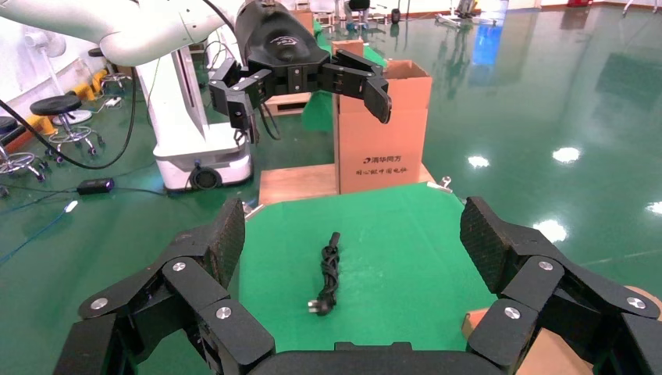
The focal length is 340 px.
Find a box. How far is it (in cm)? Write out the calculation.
Location: (378, 148)
Opposite edges: (334, 128), (425, 125)
Size in the image = √((425 - 334)² + (128 - 125)²) = 91 px
True size ≈ 43.8 cm
Depth = focal length × true size / size in the image = 340 × 43.8 / 91 = 163.6 cm
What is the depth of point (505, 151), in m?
2.51
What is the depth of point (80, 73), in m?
4.22
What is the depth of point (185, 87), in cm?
214.2
